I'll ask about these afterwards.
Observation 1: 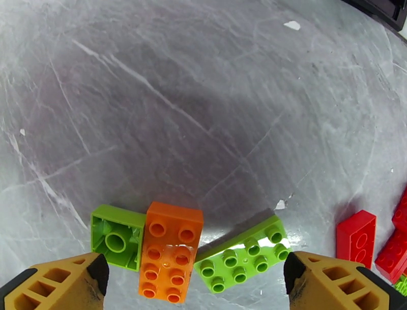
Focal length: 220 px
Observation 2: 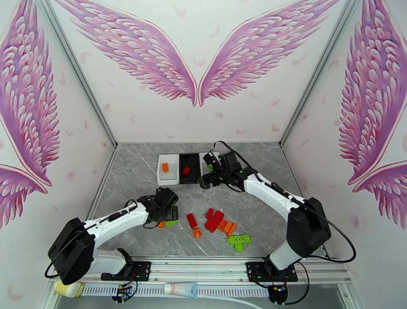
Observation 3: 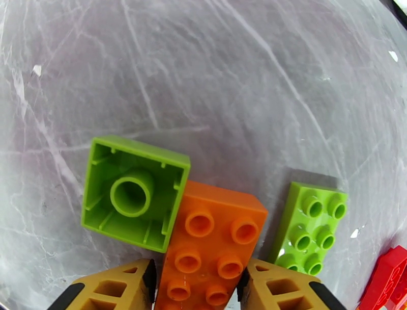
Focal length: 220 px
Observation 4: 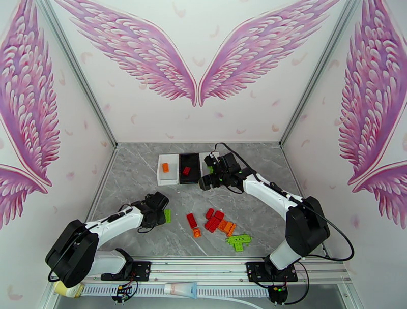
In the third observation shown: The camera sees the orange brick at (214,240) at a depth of 7.0 cm.
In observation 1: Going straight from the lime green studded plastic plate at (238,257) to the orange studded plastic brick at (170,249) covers 4.6 cm.
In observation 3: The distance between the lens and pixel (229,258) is 6.9 cm.
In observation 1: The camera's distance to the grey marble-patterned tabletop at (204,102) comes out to 12.4 cm.
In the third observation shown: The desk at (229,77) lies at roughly 8.0 cm from the camera.
